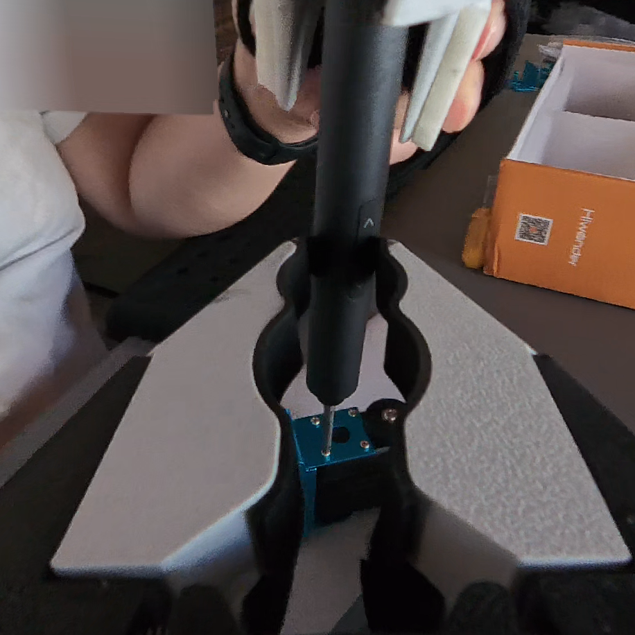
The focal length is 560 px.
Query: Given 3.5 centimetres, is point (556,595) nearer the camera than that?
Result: No.
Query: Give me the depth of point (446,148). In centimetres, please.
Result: It's roughly 55.5 centimetres from the lens.
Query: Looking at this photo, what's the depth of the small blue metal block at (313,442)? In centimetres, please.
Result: Estimated at 21.1 centimetres.
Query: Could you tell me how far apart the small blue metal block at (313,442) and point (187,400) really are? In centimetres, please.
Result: Estimated: 12.9 centimetres.
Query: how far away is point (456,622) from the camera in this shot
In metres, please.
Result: It's roughly 0.058 metres from the lens.
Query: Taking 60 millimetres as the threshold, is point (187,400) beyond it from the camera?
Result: Yes.
